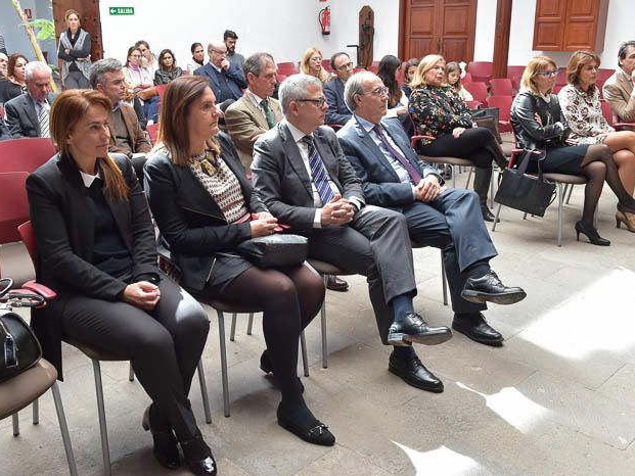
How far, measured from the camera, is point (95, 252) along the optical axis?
2.35m

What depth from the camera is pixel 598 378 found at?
9.58ft

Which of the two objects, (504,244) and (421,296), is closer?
(421,296)

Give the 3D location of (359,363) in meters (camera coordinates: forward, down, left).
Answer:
(3.06, 0.57, -0.19)

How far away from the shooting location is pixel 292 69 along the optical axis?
11.4 meters

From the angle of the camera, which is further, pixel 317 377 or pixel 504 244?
pixel 504 244

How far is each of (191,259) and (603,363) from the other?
1.91m

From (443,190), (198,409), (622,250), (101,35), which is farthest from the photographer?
(101,35)

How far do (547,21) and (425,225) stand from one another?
7978mm

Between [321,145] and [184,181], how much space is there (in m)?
0.80

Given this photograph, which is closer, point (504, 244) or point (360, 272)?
point (360, 272)

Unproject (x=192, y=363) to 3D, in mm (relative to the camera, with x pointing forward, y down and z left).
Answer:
(2272, 427, 426)

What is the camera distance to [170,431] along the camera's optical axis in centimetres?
228

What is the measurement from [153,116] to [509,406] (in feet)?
19.7

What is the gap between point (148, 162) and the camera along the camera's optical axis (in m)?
2.54

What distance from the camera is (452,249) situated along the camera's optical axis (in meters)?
3.19

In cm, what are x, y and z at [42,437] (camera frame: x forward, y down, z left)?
(245, 74, 102)

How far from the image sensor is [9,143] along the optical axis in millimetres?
3663

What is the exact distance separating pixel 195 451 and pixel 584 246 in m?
3.49

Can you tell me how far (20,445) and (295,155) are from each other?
1599 mm

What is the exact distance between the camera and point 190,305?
229cm

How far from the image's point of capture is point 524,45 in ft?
34.6

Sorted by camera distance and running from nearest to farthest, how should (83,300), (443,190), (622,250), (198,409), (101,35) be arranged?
(83,300), (198,409), (443,190), (622,250), (101,35)
